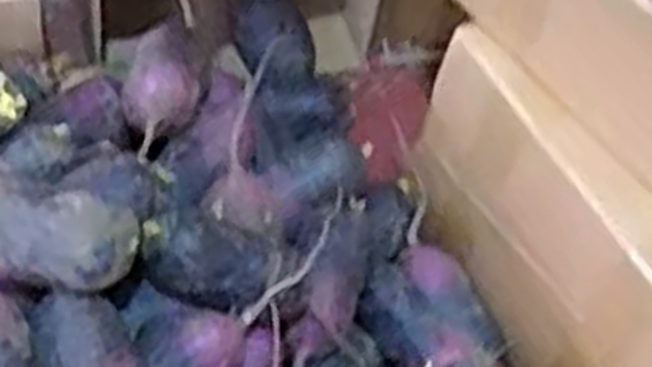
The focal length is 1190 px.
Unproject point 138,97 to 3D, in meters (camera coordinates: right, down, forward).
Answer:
(-0.133, -0.061, 0.837)

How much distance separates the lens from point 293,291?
0.792 m

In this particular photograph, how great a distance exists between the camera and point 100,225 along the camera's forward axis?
2.286ft

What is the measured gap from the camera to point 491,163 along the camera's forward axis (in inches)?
33.41

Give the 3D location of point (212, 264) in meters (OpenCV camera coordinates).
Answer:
(-0.071, 0.051, 0.746)

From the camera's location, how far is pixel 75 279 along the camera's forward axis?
698 mm

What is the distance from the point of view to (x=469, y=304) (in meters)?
0.891

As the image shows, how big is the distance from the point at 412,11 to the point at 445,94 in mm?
201

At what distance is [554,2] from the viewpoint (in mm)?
783

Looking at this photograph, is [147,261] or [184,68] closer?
[147,261]

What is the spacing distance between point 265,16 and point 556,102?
1.073 feet

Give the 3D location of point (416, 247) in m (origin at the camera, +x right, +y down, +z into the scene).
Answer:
(0.069, 0.049, 0.921)

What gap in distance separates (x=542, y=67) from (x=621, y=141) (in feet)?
0.242

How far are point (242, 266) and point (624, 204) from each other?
244 millimetres

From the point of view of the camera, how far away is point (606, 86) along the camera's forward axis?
2.532 feet

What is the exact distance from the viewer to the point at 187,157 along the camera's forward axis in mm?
852

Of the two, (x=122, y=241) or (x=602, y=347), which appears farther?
(x=602, y=347)

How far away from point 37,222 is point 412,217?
13.13 inches

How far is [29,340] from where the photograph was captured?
68.2cm

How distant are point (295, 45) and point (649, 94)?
0.351 metres
